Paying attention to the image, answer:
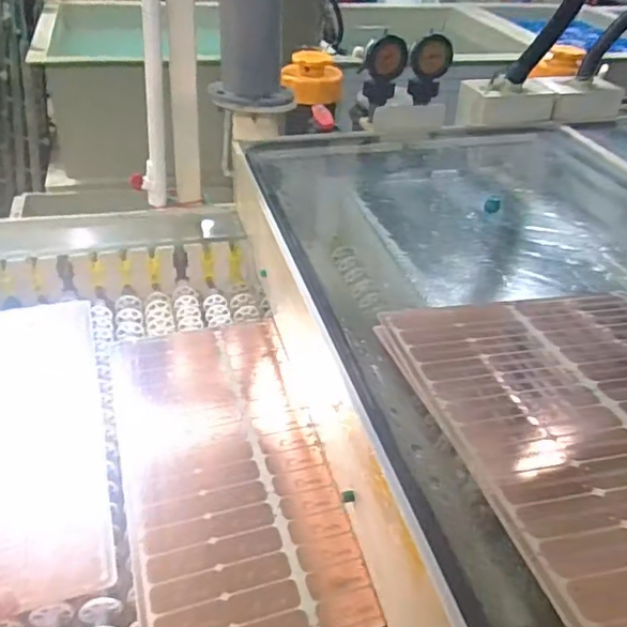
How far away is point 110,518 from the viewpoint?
640 millimetres

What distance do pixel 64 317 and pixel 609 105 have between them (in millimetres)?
1056

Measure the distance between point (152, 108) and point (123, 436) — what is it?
1.805ft

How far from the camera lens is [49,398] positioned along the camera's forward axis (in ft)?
2.543

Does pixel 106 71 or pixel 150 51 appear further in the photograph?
pixel 106 71

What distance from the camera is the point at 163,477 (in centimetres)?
68.8

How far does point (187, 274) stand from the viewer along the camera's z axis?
1.008 m

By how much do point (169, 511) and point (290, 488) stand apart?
136mm

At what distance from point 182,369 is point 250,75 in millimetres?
537

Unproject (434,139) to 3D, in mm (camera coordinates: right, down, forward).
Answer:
(217, -311, 1080)

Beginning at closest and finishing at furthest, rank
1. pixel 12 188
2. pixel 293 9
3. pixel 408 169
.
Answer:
pixel 408 169 < pixel 293 9 < pixel 12 188

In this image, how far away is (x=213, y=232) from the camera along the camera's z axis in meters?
1.003

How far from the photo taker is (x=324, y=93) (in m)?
1.224

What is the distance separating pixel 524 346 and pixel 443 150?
1.770 feet

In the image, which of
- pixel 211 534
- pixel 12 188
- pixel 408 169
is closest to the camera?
pixel 211 534

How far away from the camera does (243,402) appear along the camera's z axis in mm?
781

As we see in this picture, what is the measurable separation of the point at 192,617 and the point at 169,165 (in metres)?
0.730

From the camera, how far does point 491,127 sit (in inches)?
44.39

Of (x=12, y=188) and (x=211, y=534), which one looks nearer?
(x=211, y=534)

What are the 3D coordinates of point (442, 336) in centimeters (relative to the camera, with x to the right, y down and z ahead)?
(13.7, 2.4, 63.9)

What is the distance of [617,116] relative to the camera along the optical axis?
117.1cm

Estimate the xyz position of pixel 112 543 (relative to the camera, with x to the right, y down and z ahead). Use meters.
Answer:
(-0.205, 0.235, 0.618)
